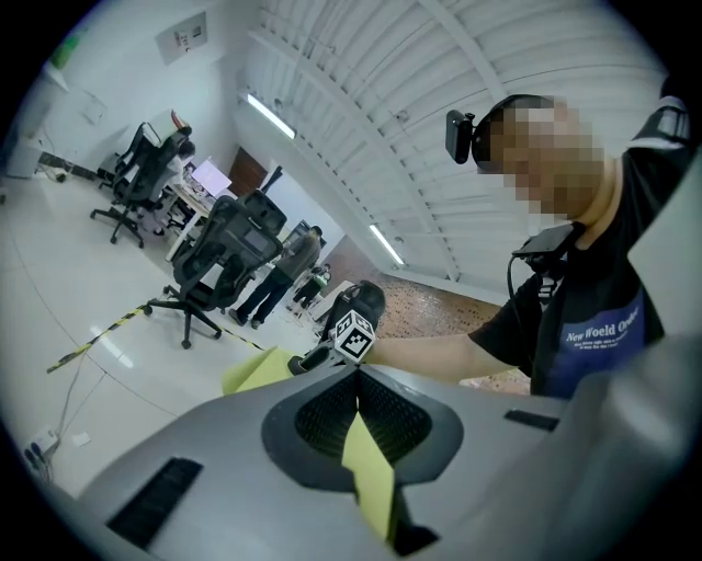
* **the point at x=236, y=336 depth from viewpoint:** 1.43 metres.
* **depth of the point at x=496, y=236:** 1.84 metres.
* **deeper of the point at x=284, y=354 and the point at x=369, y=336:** The point at x=284, y=354.
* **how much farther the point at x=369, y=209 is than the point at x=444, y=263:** 0.54 metres.
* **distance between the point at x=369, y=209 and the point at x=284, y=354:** 3.57 metres.
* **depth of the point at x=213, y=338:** 1.14 metres.
